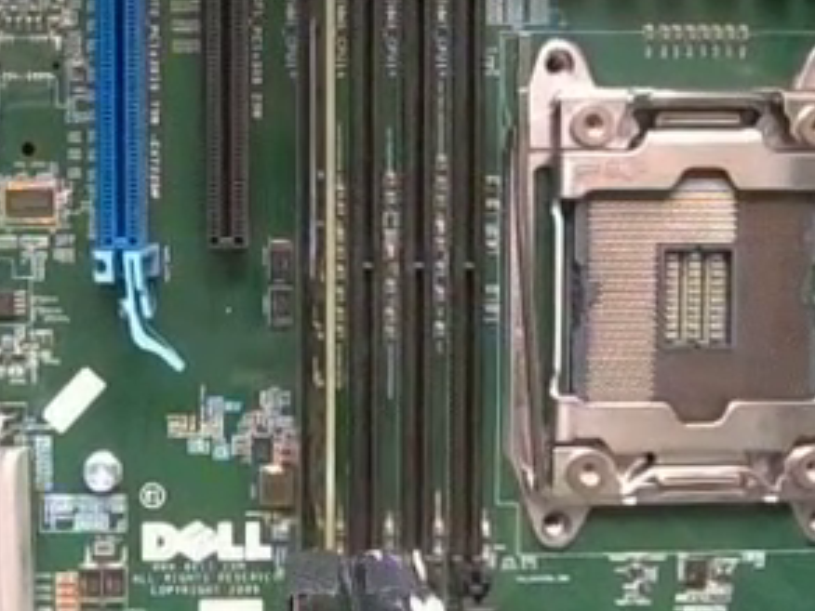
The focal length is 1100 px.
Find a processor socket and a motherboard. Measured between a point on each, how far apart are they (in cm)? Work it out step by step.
Processor socket: at (696, 230), depth ≈ 22.2 cm
Motherboard: at (325, 12), depth ≈ 21.5 cm
Gap across the image ≈ 8.6 cm
Depth gap = 22.2 - 21.5 = 0.7 cm
Straight-line distance = √(gap across the image² + depth gap²) = √(8.6² + 0.7²) = 8.6 cm
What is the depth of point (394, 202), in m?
0.221
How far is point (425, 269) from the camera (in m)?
0.221
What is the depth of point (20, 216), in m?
0.221
